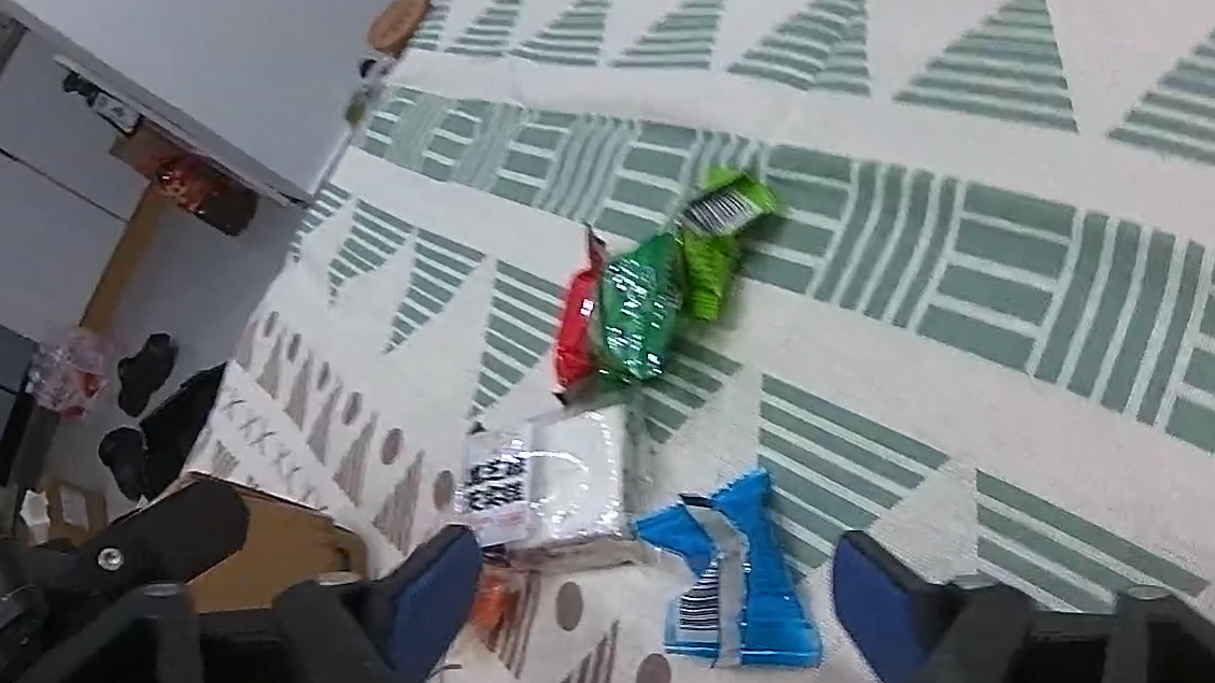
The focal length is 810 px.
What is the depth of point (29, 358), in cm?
233.0
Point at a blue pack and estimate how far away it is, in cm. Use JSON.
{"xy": [733, 581], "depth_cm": 21.5}
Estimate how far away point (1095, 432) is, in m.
0.190
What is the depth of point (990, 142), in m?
0.240
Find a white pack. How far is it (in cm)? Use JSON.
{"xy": [555, 489], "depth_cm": 26.5}
